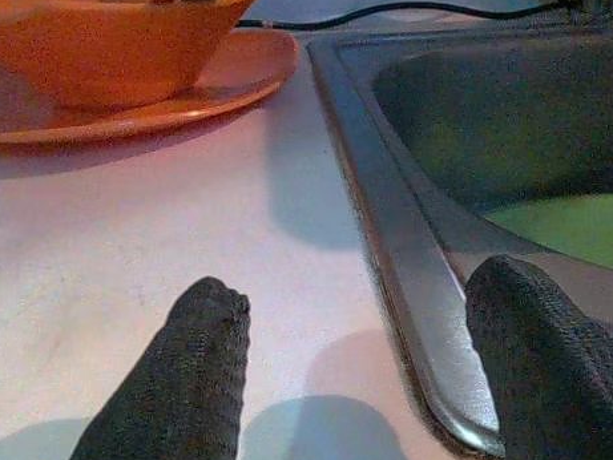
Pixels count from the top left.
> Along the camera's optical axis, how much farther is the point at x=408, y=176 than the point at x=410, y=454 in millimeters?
113mm.
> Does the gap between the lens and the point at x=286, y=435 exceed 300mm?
No.
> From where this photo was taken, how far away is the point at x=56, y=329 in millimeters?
161mm.
